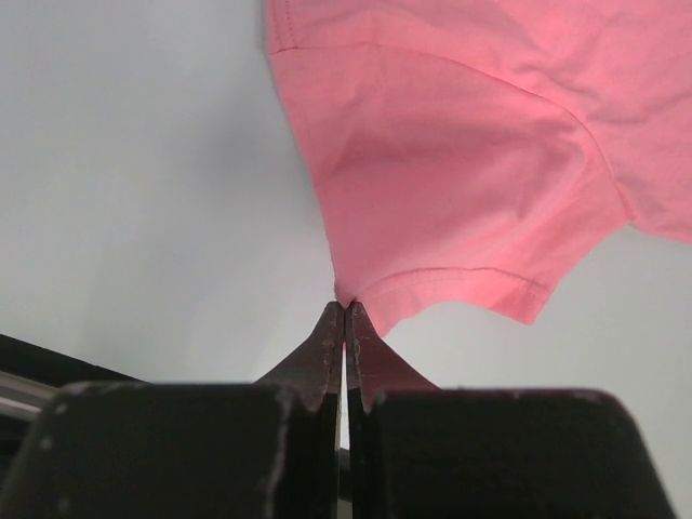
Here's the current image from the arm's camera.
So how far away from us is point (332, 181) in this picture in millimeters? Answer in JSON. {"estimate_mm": 208}
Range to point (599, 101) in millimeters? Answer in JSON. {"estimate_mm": 210}
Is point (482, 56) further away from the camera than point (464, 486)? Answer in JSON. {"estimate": true}
